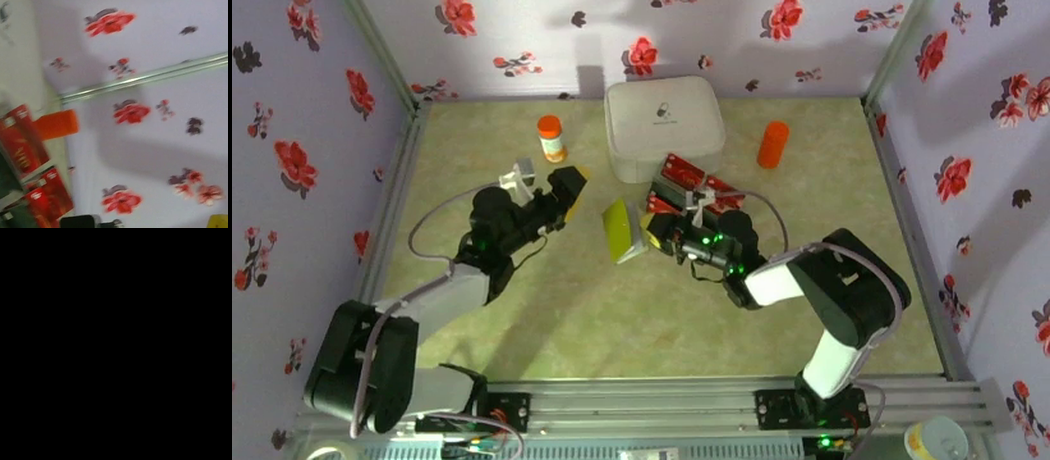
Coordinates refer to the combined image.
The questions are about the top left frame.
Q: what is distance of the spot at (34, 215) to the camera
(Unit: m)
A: 0.34m or so.
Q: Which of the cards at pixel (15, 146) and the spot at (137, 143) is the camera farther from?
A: The spot at (137, 143), by depth.
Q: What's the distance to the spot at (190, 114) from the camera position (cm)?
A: The depth is 85cm.
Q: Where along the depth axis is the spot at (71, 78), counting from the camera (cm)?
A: That's 83cm.
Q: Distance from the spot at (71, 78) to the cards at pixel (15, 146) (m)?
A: Roughly 0.54m.
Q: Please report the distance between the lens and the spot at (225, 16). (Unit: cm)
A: Somewhere near 72cm.
